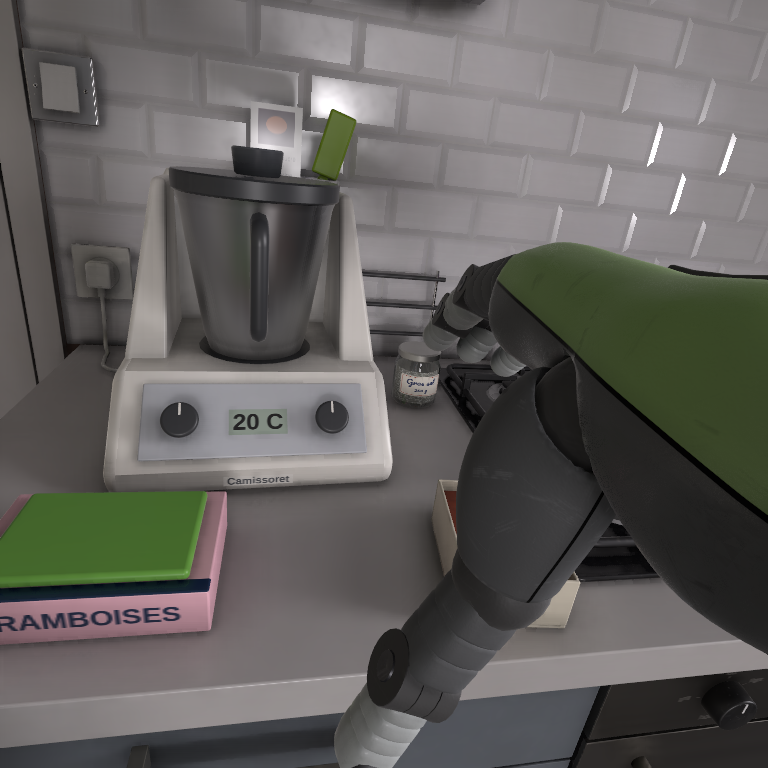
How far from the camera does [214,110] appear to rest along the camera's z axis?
0.752 m

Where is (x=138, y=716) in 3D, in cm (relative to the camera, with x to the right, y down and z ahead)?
(-16.2, 22.0, 33.6)

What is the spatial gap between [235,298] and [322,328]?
7.77 inches

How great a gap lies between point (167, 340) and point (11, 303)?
1.370 feet

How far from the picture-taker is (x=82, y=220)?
2.551 feet

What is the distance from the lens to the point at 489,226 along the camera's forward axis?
2.925 ft

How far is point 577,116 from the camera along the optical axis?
845 millimetres

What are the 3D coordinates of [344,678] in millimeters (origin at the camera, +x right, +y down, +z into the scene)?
(-28, 206, 356)

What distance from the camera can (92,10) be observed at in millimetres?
679

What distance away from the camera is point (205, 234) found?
20.49 inches

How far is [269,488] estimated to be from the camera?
54.4 cm

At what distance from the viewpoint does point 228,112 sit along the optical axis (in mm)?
756

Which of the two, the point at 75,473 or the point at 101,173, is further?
the point at 101,173

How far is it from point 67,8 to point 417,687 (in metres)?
0.903

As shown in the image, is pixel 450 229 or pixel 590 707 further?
pixel 450 229

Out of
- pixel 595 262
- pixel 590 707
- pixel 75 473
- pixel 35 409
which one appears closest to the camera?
pixel 595 262

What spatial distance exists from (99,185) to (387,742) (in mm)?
866

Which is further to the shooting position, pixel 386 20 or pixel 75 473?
pixel 386 20

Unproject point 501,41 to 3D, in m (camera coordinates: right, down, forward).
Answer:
(0.181, -0.526, 0.780)

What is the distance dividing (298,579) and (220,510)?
0.090 m

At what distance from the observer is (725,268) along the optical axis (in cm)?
100.8

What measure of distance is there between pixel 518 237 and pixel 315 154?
379 mm

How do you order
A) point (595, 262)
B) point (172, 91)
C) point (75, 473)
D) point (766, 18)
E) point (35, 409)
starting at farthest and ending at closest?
point (766, 18), point (172, 91), point (35, 409), point (75, 473), point (595, 262)
